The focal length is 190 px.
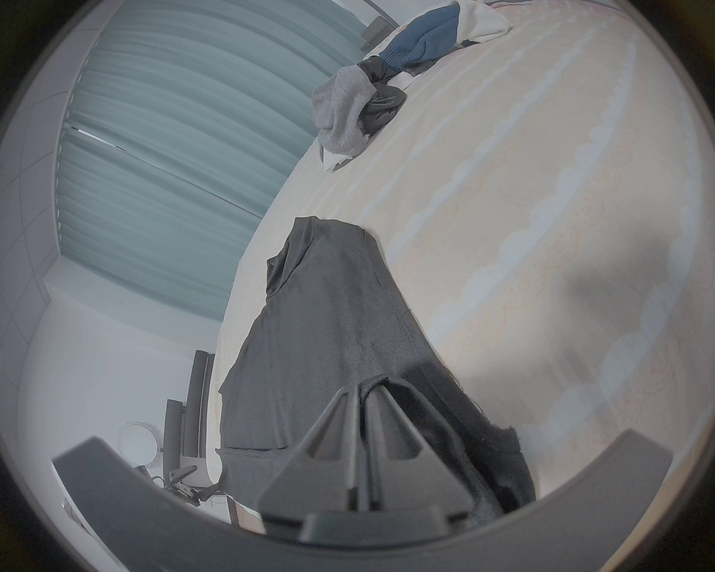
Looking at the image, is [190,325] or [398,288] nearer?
[398,288]

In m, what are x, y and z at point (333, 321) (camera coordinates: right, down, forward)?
(-0.022, 0.033, 0.177)

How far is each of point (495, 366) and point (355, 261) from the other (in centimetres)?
13.8

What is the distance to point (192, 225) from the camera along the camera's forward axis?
1.353m

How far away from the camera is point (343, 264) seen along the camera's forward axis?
0.629ft

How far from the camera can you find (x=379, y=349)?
13.1 centimetres

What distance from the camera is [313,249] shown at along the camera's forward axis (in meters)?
0.264

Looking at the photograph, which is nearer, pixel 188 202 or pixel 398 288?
pixel 398 288

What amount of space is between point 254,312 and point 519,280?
1.642ft

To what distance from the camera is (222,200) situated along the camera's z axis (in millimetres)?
1307

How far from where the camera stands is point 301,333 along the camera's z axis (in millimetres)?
214

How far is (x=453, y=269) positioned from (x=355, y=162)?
0.937 ft

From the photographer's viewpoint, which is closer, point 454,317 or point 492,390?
point 492,390

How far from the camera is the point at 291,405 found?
178 mm

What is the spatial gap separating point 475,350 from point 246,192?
5.708 ft

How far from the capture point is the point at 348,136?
0.866 feet

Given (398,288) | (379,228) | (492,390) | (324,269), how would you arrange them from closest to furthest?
(492,390) < (398,288) < (379,228) < (324,269)

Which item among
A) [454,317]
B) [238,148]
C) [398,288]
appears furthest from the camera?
[238,148]

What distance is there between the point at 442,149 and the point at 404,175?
4.7 cm

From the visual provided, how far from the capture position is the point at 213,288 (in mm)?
1916

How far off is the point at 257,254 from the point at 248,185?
37.90 inches

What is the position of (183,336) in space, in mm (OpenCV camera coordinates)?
(-2080, 603, 1778)

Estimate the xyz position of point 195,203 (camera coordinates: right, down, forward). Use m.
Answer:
(-1.352, -0.688, 1.240)
